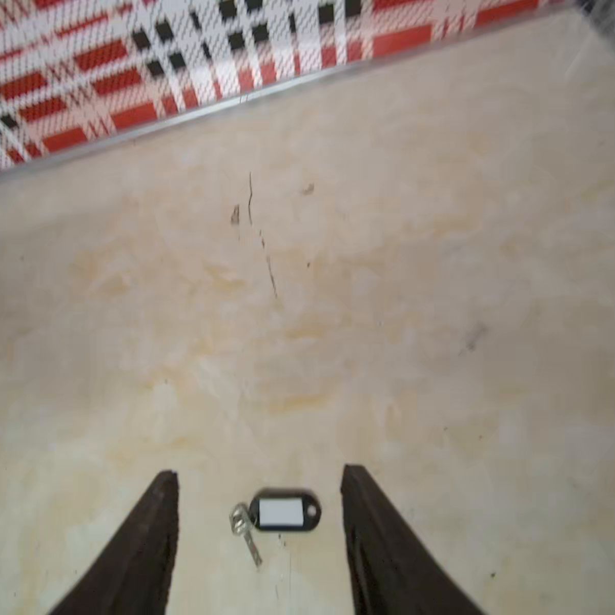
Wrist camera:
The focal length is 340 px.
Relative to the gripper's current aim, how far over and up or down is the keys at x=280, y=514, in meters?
right: 0.017 meters, then down: 0.140 meters
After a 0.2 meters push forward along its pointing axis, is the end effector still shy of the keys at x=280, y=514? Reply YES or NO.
NO
